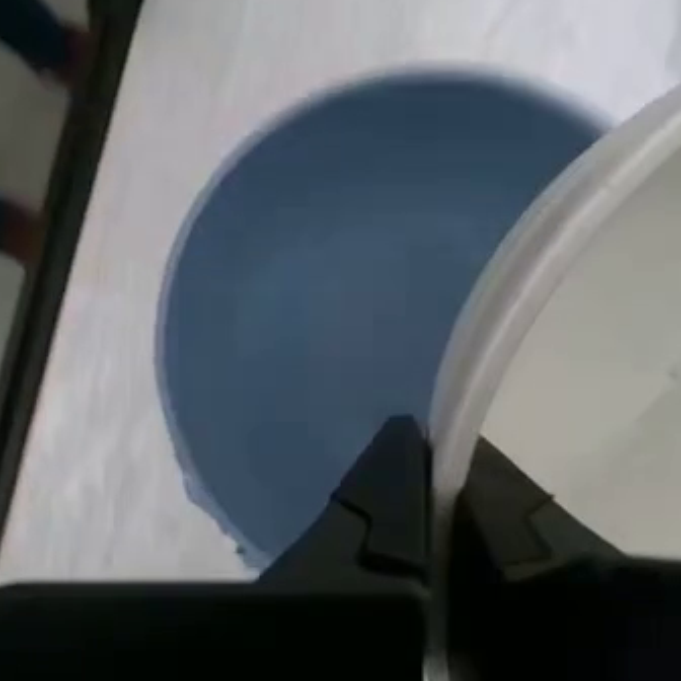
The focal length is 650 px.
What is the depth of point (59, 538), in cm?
28.9
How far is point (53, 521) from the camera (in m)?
0.29
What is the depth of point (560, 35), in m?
0.30
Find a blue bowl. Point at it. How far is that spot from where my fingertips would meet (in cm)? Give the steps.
Where the fingertips would meet: at (408, 446), depth ≈ 10.9 cm
Blue bowl: at (355, 213), depth ≈ 22.6 cm
Ahead = object depth − fingertip depth = 22.6 − 10.9 = 11.7 cm
Right of the fingertips ≈ -0.7 cm
Down from the fingertips ≈ -6.1 cm
Distance = √(ahead² + right² + down²) = √(11.7² + (-0.7)² + (-6.1)²) = 13.2 cm
